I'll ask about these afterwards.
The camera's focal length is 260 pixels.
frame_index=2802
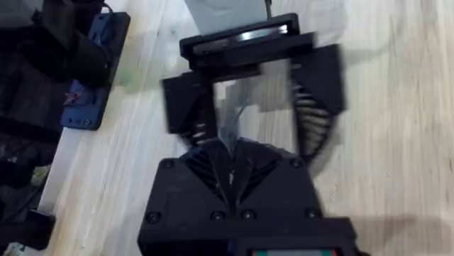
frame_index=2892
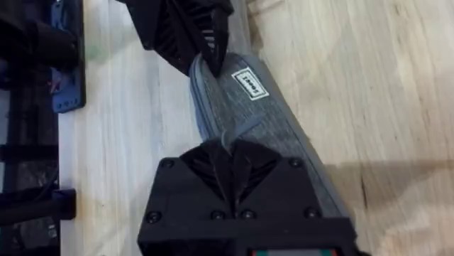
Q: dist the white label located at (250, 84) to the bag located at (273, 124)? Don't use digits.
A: Four centimetres
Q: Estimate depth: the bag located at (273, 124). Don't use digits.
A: Twenty-two centimetres
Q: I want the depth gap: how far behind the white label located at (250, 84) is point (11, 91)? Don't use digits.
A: One hundred eighty-four centimetres
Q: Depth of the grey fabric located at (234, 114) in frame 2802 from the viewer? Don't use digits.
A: Thirty-three centimetres
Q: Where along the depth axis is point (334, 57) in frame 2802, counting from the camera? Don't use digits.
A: Nineteen centimetres
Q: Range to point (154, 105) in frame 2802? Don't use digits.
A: Thirty-seven centimetres
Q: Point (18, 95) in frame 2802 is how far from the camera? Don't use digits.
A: One hundred eighty-seven centimetres
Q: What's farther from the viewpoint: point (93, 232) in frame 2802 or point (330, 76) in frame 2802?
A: Point (93, 232) in frame 2802
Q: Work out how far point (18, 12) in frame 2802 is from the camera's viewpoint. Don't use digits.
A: Twenty-seven centimetres
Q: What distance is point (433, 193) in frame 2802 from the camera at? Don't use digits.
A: Twenty-five centimetres
